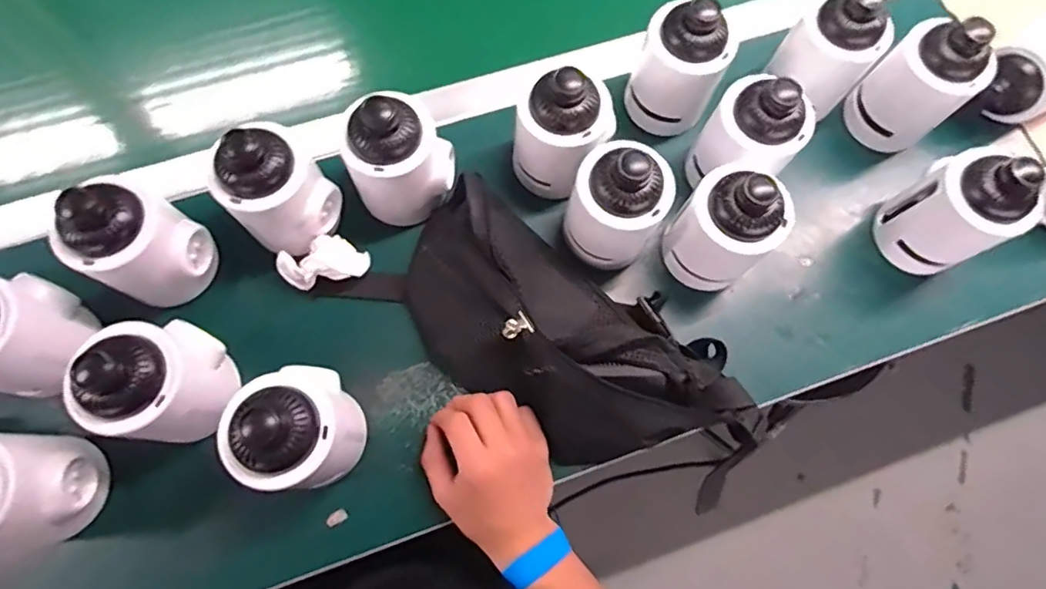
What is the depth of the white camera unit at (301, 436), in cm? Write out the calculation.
Edge pixels: (216, 429), (367, 429)
Actual size ≈ 10.8 cm
Size in pixels = 367 - 216 = 151 px
Focal length ≈ 570 px
Distance from the camera = focal length * actual size / size in pixels = 570 * 10.8 / 151 = 40.8 cm
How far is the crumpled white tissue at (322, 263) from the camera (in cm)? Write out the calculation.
Edge pixels: (281, 276), (368, 253)
Actual size ≈ 7.7 cm
Size in pixels = sqrt((368 - 281)^2 + (276 - 253)^2) = 90 px
Distance from the camera = focal length * actual size / size in pixels = 570 * 7.7 / 90 = 48.8 cm
